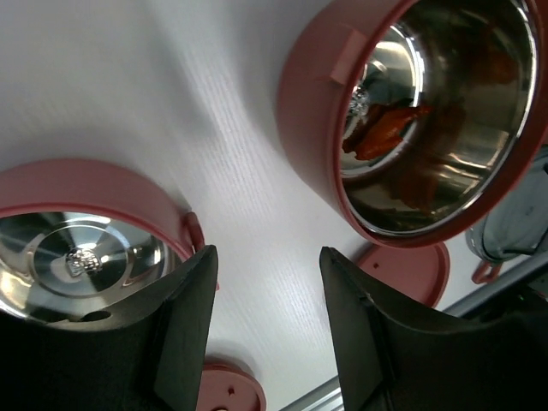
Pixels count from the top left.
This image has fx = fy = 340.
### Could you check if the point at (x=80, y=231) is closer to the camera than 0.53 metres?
Yes.

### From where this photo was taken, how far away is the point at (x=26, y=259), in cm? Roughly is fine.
The camera is 21 centimetres from the point at (x=26, y=259).

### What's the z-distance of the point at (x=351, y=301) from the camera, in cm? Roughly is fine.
It's roughly 9 centimetres from the lens.

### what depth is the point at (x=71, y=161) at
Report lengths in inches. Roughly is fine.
I'd estimate 8 inches.

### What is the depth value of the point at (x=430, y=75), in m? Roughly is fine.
Close to 0.24 metres.

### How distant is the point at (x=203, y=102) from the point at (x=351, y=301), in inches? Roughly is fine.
Around 6 inches.

